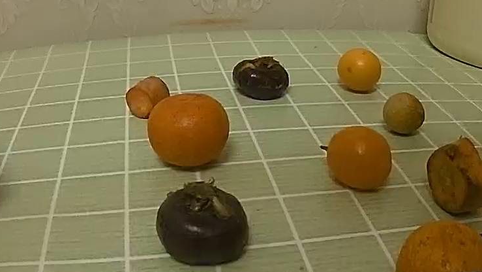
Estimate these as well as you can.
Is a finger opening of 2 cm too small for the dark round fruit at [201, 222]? Yes.
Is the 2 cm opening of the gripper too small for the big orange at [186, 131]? Yes.
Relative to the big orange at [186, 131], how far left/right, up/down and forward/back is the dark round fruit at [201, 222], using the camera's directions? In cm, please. Right 0.8 cm, down 4.4 cm, back 5.0 cm.
